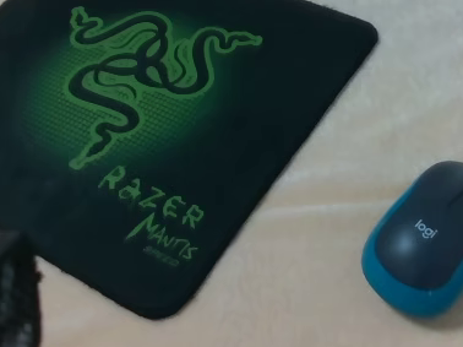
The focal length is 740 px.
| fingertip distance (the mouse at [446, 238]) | 0.261 metres. |
